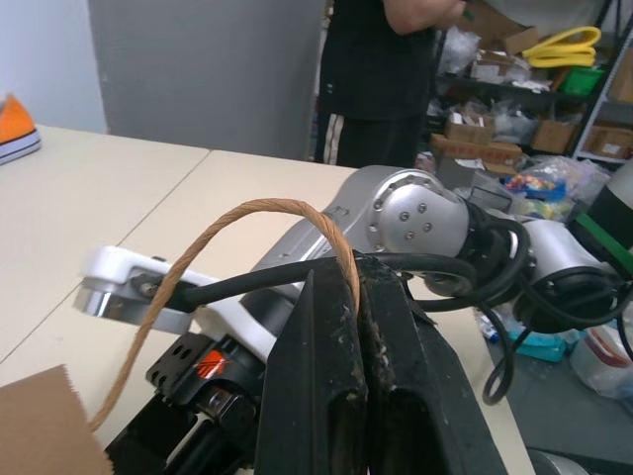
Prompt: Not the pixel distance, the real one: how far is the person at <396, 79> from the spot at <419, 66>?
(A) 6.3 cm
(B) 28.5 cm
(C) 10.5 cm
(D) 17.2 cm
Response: (A) 6.3 cm

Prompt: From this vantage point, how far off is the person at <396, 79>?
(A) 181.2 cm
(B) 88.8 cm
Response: (B) 88.8 cm

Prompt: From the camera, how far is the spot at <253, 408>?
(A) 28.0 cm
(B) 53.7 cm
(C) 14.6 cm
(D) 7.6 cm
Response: (C) 14.6 cm

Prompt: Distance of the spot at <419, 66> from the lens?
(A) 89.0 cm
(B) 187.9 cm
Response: (A) 89.0 cm

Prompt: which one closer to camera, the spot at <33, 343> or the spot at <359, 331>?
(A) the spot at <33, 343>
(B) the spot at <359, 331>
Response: (B) the spot at <359, 331>

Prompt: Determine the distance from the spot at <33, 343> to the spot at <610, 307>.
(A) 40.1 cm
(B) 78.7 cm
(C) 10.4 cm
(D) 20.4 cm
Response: (A) 40.1 cm

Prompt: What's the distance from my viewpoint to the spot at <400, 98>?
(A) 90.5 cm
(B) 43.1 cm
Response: (A) 90.5 cm

